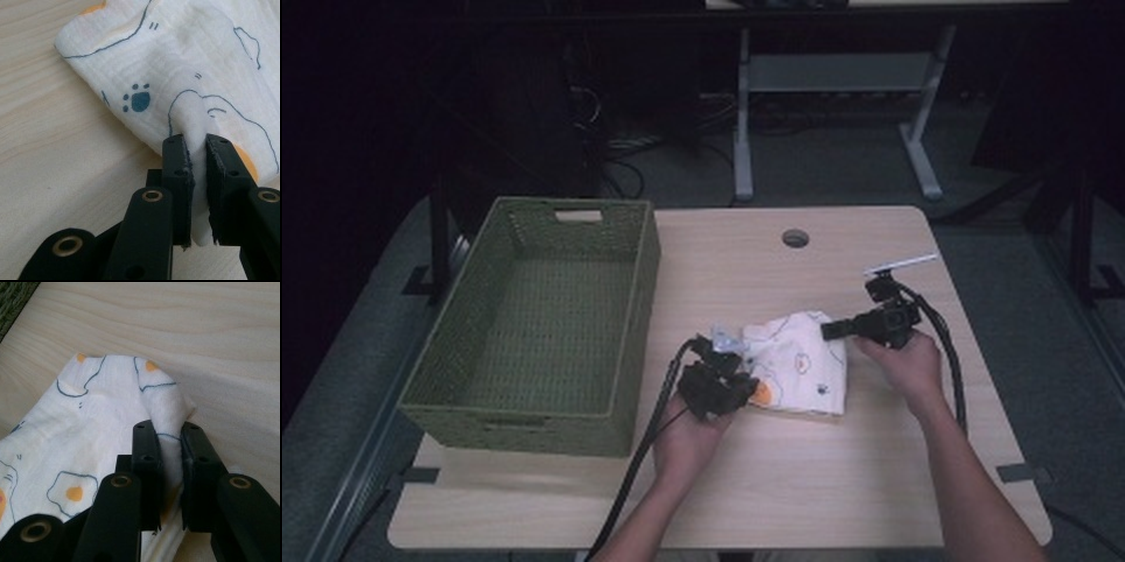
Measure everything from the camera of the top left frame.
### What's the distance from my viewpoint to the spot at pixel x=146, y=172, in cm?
13.4 centimeters.

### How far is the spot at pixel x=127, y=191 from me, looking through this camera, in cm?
12.9 centimeters.

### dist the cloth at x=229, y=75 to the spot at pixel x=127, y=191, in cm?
7.9 centimeters.

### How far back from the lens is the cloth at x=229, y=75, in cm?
12.4 centimeters.

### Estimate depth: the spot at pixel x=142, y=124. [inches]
4.3 inches.

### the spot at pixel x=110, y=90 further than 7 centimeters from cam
Yes.

